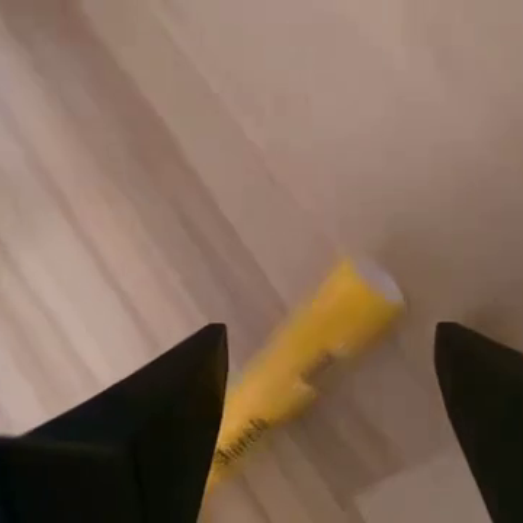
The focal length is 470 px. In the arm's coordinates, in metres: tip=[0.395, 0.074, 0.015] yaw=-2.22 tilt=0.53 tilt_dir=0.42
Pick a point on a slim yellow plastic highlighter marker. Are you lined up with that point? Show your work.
Slim yellow plastic highlighter marker: pixel (304, 353)
Spot straight below the gripper: (346, 341)
Offset right in the picture ≈ -0.011 m
Offset up in the picture ≈ -0.004 m
Picture right, in the arm's axes = (cos(yaw), sin(yaw)) = (cos(-2.22), sin(-2.22)) = (-0.605, -0.797)
Picture up, in the arm's axes = (-sin(yaw), cos(yaw)) = (0.797, -0.605)
Move = offset right * picture right + offset up * picture up = -0.011 * (-0.605, -0.797) + (-0.004) * (0.797, -0.605) = (0.003, 0.011) m
Goal = tip + move = (0.395, 0.074) + (0.003, 0.011) = (0.398, 0.085) m
Length of the move = sqrt(0.003^2 + 0.011^2) = 0.011 m
Lined up (within 0.02 m)? 0.011 < 0.02, so yes
